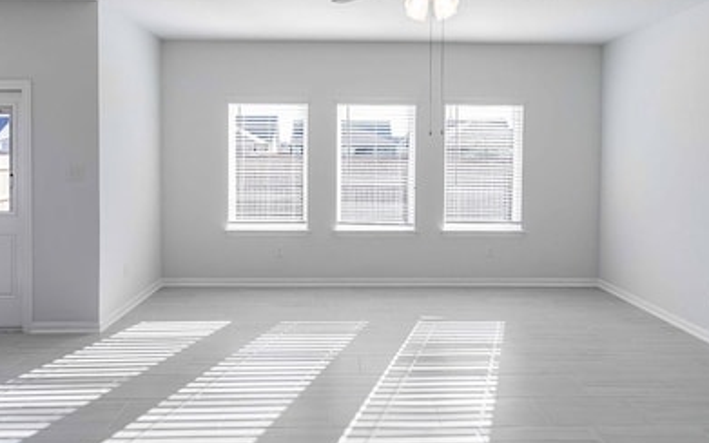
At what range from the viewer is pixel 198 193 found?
629cm

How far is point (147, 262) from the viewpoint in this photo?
19.5 feet

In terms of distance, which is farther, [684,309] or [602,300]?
[602,300]

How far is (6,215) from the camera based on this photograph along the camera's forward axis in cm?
469

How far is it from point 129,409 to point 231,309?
213cm

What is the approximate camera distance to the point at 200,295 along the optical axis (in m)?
6.01

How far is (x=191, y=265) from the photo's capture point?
636cm

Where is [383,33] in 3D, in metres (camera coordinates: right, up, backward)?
(0.28, 1.82, -5.75)

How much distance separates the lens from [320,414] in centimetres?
332

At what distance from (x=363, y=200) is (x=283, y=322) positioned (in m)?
1.89

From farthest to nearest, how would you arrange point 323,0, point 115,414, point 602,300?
point 602,300, point 323,0, point 115,414

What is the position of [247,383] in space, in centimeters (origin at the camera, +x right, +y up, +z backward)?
(-65, -97, -374)

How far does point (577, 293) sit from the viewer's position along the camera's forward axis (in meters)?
6.28

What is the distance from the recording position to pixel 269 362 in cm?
412

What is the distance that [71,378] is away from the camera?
3.78 metres

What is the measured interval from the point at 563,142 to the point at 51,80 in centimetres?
492

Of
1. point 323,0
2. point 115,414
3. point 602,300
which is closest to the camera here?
point 115,414

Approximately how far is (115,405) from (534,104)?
4920mm

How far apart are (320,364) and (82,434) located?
5.00 feet

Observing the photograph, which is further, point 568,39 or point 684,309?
point 568,39

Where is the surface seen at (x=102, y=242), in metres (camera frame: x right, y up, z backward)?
(-1.98, -0.16, -4.76)

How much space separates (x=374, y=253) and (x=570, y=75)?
279cm

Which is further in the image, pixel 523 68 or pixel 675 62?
pixel 523 68
